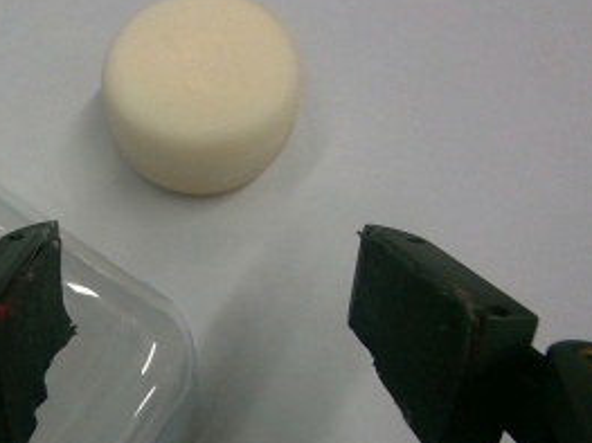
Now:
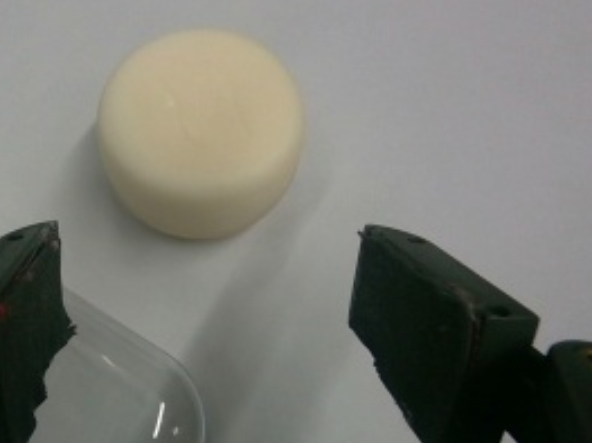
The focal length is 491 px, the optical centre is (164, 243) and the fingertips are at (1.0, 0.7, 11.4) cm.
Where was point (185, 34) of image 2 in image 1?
out of view
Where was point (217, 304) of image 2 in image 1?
[216, 259]
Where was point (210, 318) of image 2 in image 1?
[208, 270]
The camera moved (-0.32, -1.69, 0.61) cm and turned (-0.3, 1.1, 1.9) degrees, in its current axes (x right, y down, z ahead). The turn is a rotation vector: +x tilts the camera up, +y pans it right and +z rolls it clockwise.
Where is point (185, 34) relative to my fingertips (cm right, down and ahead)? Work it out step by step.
Match in image 1: out of view, so can't triangulate
Estimated depth: about 15.8 cm
Right of the camera = (x - centre x) * depth / focal length = (185 - 164) * 15.8 / 491 = 0.7 cm
Down from the camera = (y - centre y) * depth / focal length = (34 - 243) * 15.8 / 491 = -6.7 cm
From the fingertips = (right, down, depth) - fingertips = (0.7, -6.7, 15.8) - (1.0, 0.7, 11.4) = (-0.3, -7.4, 4.4) cm
Between the fingers? no
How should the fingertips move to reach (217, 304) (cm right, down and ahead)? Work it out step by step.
Match in image 1: (216, 259)
Lens distortion: small
Corrected for the turn = (216, 259) rotated by (0.3, -1.1, -1.9) degrees = (207, 255)
Disparity in y = 255 - 304 = -49 px
Pixels from centre = 255 - 243 = 12 px
Depth = (focal length * move down - pixels from centre * move ahead) / disparity = (491 * (-1.69) - 12 * 0.61) / (-49) = (-829.79 - 7.32) / (-49) = -837.11 / (-49) = 17.1 cm
Right of the camera = (x - centre x) * depth / focal length = (217 - 164) * 17.1 / 491 = 1.8 cm
Down from the camera = (y - centre y) * depth / focal length = (304 - 243) * 17.1 / 491 = 2.1 cm
From the fingertips = (right, down, depth) - fingertips = (1.8, 2.1, 17.1) - (1.0, 0.7, 11.4) = (0.8, 1.4, 5.7) cm
Between the fingers? no
